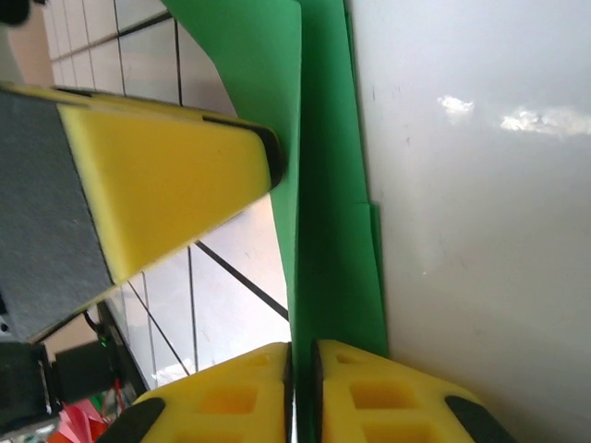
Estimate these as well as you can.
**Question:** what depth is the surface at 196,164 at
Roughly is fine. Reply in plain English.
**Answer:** The surface at 196,164 sits 8 centimetres from the camera.

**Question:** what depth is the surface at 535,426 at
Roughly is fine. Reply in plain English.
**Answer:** The surface at 535,426 sits 6 centimetres from the camera.

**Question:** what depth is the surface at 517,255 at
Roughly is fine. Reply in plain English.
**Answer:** The surface at 517,255 sits 6 centimetres from the camera.

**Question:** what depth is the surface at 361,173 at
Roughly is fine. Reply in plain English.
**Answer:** The surface at 361,173 sits 8 centimetres from the camera.

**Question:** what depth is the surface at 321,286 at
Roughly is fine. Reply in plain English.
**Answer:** The surface at 321,286 sits 10 centimetres from the camera.

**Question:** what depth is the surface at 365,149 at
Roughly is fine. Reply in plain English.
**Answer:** The surface at 365,149 sits 8 centimetres from the camera.

